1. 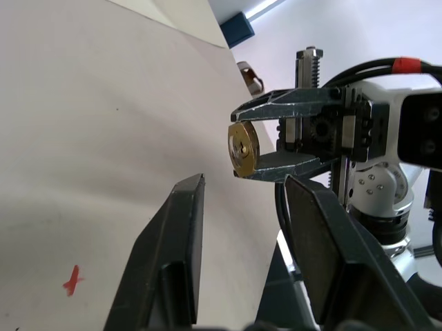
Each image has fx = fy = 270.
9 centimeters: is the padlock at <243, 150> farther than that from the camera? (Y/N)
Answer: Y
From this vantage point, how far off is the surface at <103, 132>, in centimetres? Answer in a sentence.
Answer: The distance between the lens and the surface at <103, 132> is 21.4 centimeters.
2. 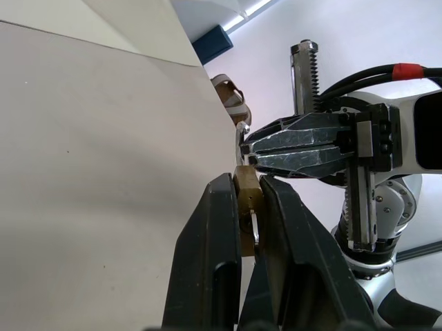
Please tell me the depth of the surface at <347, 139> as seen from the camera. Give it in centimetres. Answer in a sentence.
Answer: The surface at <347, 139> sits 14.2 centimeters from the camera.
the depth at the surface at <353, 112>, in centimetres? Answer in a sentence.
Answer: Measured from the camera, the surface at <353, 112> is 14.4 centimeters away.
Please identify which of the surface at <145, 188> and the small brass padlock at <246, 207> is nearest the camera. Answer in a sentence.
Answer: Of the surface at <145, 188> and the small brass padlock at <246, 207>, the camera is closer to the small brass padlock at <246, 207>.
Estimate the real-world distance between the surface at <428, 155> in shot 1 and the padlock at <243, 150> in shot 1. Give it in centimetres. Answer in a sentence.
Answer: The padlock at <243, 150> in shot 1 lies at a distance from the surface at <428, 155> in shot 1 of about 10.7 centimeters.
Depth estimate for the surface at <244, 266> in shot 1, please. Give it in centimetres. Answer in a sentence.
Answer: Looking through the camera, the surface at <244, 266> in shot 1 is about 33.3 centimeters away.
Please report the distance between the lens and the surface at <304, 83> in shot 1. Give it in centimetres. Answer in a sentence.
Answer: The distance between the lens and the surface at <304, 83> in shot 1 is 16.9 centimeters.
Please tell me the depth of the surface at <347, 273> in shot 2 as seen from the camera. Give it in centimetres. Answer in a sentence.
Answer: The photo places the surface at <347, 273> in shot 2 at a depth of 6.1 centimeters.
